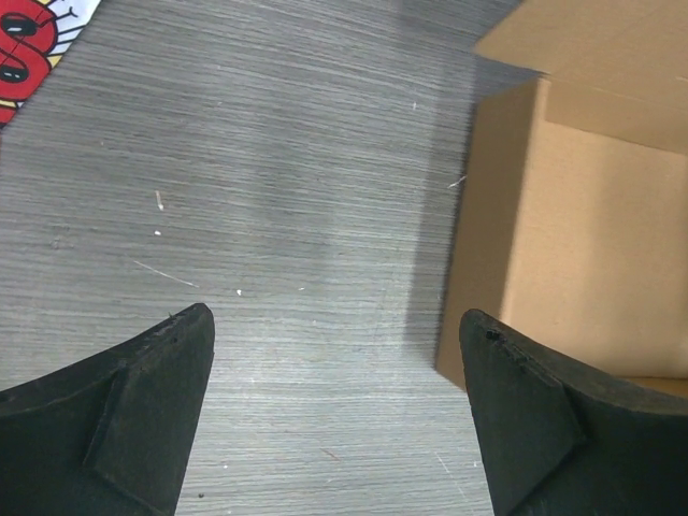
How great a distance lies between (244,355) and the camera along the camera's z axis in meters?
0.276

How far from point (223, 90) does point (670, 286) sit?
0.354 meters

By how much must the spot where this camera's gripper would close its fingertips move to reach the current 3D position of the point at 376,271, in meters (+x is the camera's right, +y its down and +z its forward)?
(0.024, -0.010, 0.145)

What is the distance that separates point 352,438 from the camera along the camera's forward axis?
30.2 cm

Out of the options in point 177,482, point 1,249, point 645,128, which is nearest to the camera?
point 177,482

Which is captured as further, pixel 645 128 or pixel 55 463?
pixel 645 128

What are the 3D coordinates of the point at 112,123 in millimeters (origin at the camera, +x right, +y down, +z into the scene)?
(-122, -71, 243)

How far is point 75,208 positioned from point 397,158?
0.603ft

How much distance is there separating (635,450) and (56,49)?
0.279 meters

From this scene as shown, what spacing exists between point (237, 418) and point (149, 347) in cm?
19.1

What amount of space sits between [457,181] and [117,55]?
0.686 ft

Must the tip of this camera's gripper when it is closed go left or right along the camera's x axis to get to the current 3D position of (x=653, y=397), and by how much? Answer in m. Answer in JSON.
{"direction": "right", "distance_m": 0.054}

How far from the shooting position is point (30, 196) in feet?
0.775

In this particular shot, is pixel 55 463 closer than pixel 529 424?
Yes

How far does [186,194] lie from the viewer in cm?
25.8

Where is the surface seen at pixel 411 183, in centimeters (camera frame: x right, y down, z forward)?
(4.2, -4.7, 29.4)

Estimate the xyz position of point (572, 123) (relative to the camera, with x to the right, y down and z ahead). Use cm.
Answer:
(15.3, -9.0, 30.9)

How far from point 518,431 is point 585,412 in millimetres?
30

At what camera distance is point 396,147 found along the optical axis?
289 millimetres

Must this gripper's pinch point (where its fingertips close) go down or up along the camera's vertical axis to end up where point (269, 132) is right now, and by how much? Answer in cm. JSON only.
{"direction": "up", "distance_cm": 9.0}

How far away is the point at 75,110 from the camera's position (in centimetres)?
23.8

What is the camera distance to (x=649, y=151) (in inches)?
13.27

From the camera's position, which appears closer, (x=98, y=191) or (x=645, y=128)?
(x=98, y=191)

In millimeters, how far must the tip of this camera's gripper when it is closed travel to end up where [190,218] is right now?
144

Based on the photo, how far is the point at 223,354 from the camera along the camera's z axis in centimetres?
27.3

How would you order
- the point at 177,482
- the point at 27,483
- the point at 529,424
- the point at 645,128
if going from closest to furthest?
the point at 27,483 → the point at 529,424 → the point at 177,482 → the point at 645,128

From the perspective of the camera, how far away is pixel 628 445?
0.201 ft
